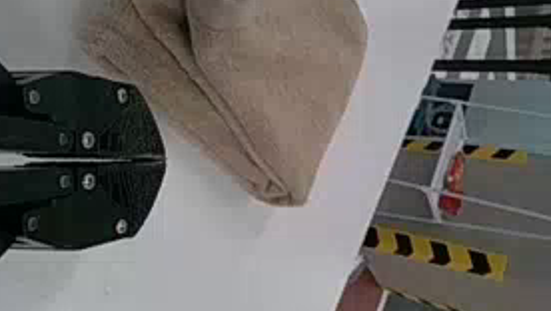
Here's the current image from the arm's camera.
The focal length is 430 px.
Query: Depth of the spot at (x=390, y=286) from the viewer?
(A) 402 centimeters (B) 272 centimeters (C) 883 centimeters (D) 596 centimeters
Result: (B) 272 centimeters
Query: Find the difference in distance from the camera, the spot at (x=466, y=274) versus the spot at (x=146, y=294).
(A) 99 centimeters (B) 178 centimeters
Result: (B) 178 centimeters
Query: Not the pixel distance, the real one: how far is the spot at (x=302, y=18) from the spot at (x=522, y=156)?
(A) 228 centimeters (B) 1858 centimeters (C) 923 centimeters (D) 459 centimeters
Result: (A) 228 centimeters
